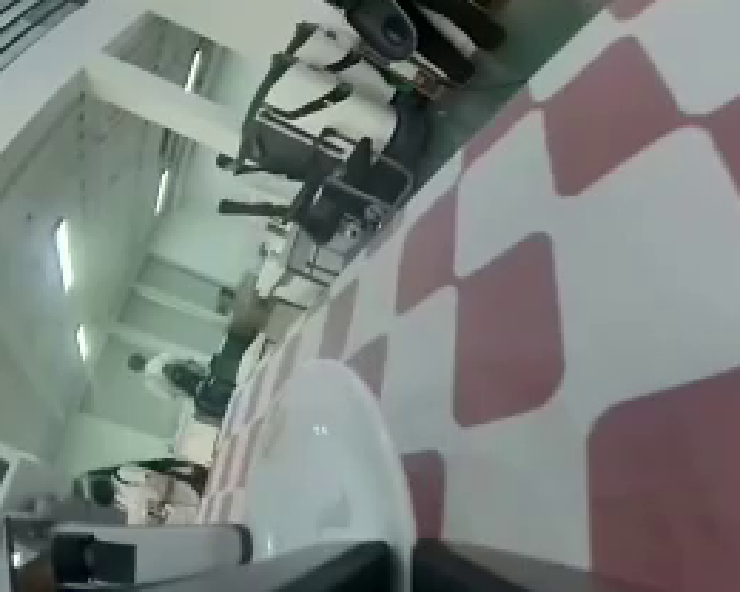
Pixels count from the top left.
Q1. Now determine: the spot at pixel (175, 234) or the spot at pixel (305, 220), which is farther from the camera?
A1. the spot at pixel (175, 234)

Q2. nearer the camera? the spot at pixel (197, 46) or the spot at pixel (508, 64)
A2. the spot at pixel (508, 64)

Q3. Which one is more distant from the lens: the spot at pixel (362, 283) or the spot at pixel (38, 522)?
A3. the spot at pixel (362, 283)

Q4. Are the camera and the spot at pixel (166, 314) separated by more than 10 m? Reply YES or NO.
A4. NO

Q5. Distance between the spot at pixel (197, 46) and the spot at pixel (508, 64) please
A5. 4.56 m

